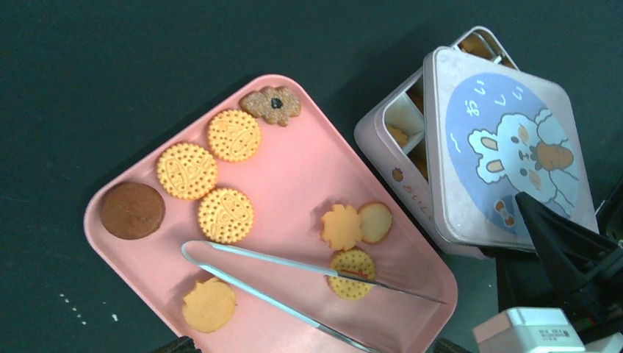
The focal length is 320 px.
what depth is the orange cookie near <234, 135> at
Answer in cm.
~28.1 cm
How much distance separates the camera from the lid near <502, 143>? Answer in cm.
~29.5 cm
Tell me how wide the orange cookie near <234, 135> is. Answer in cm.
~4.5 cm
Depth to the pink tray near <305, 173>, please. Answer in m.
~0.308 m
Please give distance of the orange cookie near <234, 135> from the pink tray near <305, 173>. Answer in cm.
~7.5 cm
